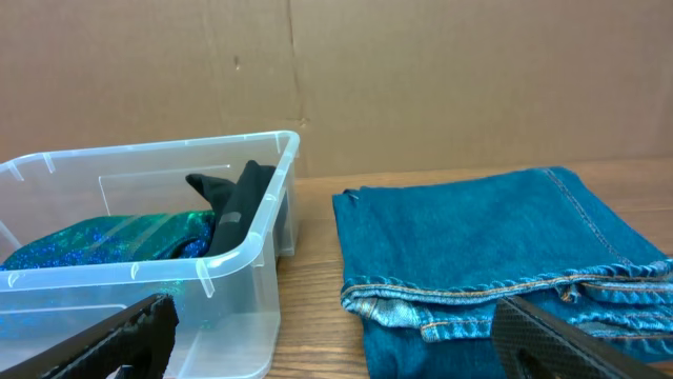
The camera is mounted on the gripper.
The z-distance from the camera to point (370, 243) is 32.0 cm.
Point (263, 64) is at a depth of 57.4 cm.
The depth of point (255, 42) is 56.1 cm.
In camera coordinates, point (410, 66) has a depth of 56.0 cm.
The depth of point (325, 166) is 64.4 cm.
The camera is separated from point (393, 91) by 57.8 cm.
